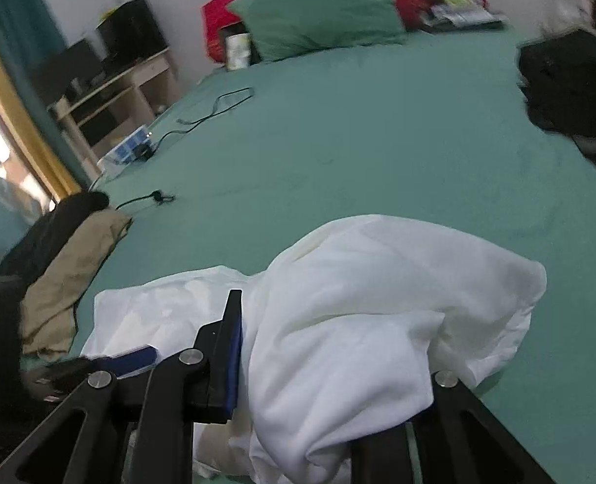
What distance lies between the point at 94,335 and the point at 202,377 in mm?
354

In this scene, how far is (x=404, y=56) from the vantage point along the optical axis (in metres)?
0.73

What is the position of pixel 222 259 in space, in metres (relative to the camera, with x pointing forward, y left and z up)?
(0.371, 0.094, -0.022)

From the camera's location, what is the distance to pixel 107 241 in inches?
18.00

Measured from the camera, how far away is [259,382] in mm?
78

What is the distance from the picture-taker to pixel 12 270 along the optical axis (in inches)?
15.15

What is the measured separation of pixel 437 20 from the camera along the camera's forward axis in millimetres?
868

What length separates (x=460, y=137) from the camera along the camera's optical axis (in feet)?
1.30

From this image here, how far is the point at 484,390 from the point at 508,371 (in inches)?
1.03

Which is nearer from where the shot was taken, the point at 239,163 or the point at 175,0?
the point at 239,163

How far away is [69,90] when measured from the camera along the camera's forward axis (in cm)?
125.1

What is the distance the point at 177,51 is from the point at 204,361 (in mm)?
2248

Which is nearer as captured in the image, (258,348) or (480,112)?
(258,348)

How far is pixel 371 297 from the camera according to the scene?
9.0cm

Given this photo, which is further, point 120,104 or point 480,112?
point 120,104

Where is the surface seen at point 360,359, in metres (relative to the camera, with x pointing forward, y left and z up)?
(0.071, -0.016, -0.030)

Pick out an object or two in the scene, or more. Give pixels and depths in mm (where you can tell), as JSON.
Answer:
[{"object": "bed", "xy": [370, 134], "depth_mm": 470}, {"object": "green pillow", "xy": [316, 12], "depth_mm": 900}, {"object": "tan garment", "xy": [76, 271], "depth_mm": 400}, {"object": "black garment", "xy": [590, 85]}, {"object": "white garment", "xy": [370, 306], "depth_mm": 89}]

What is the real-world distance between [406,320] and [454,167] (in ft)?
1.14
